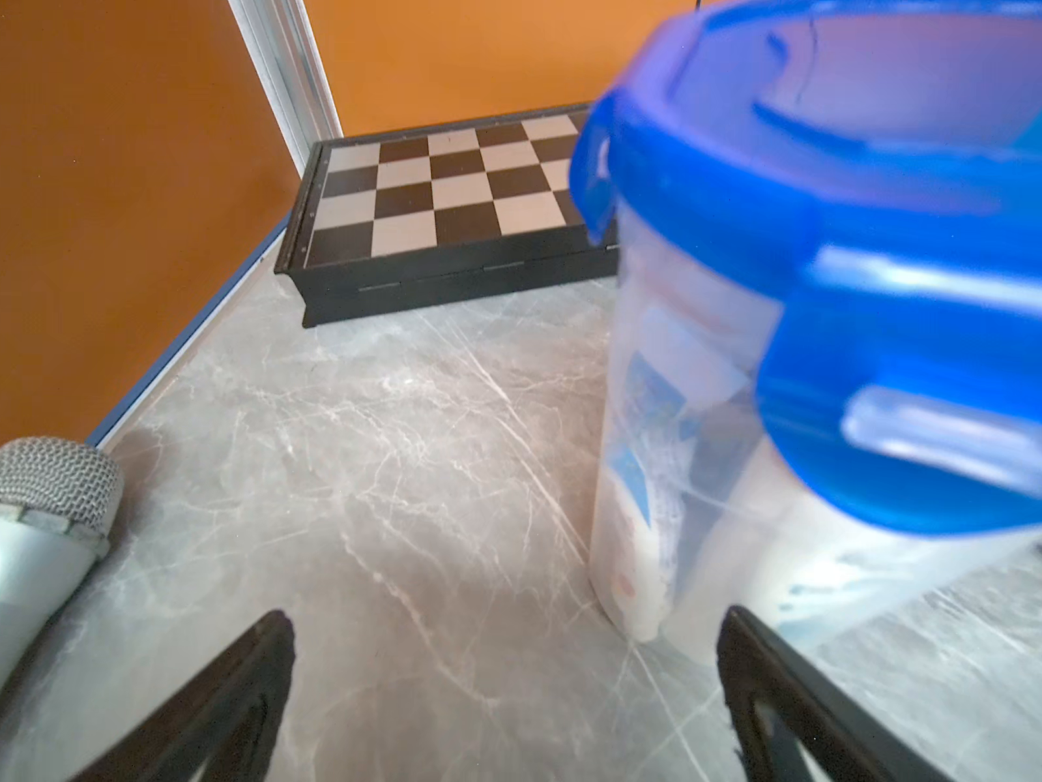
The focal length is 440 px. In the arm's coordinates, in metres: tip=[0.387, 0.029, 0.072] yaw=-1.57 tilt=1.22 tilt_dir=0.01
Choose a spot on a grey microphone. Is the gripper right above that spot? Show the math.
Grey microphone: pixel (15, 535)
Going straight down, the gripper lands at: (518, 690)
Offset right in the picture: about -0.166 m
Offset up in the picture: about 0.037 m
Picture right, in the arm's axes = (cos(yaw), sin(yaw)) = (cos(-1.57), sin(-1.57)) = (0.001, -1.000)
Picture up, in the arm's axes = (-sin(yaw), cos(yaw)) = (1.000, 0.001)
Move = offset right * picture right + offset up * picture up = -0.166 * (0.001, -1.000) + 0.037 * (1.000, 0.001) = (0.037, 0.166) m
Goal = tip + move = (0.387, 0.029) + (0.037, 0.166) = (0.424, 0.195) m
Distance to move = sqrt(0.037^2 + 0.166^2) = 0.170 m
Lined up (within 0.02 m)? 0.170 >= 0.02, so no
